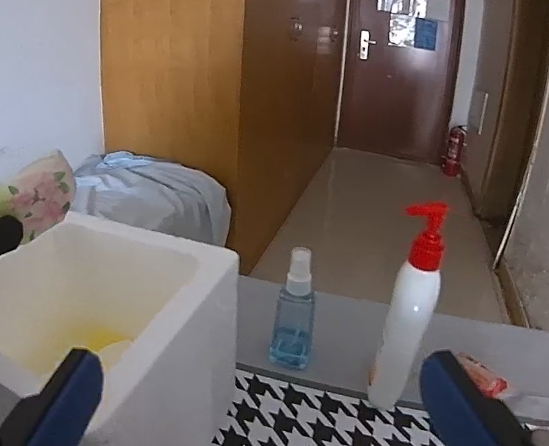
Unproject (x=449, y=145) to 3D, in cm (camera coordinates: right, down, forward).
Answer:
(152.6, -68.2, 334.1)

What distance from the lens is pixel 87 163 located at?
4.748 feet

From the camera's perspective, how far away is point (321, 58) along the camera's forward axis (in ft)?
8.41

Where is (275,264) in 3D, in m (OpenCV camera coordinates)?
(0.005, 0.194, 1.946)

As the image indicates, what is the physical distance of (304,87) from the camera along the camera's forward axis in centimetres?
218.9

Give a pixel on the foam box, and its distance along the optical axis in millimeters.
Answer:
[126, 373], 178 millimeters

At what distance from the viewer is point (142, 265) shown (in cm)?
29.9

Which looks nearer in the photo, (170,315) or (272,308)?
(170,315)

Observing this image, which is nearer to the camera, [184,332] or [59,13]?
[184,332]

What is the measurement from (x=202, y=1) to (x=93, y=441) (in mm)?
1343

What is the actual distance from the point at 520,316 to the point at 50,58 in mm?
2062

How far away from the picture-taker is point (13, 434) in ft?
0.21

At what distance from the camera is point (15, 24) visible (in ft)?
3.13

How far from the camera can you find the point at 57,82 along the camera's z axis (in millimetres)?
1202

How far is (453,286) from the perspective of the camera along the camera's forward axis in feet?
6.13

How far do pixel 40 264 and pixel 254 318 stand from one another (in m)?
0.25

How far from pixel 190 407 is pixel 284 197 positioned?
1.96 metres

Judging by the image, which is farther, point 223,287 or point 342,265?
point 342,265
